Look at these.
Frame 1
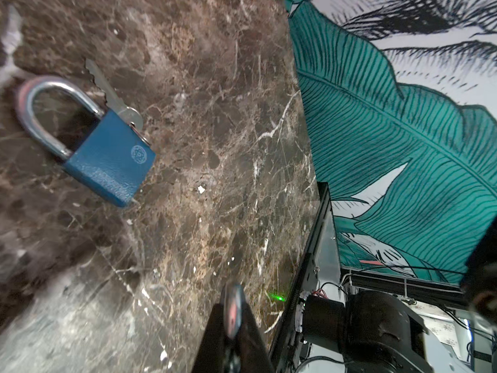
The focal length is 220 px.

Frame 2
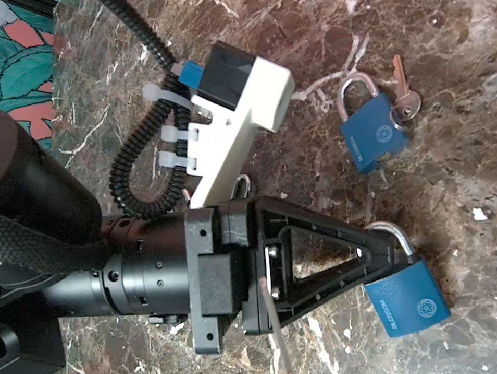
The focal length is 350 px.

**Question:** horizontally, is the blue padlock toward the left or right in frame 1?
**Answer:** left

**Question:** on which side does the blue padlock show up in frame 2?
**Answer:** right

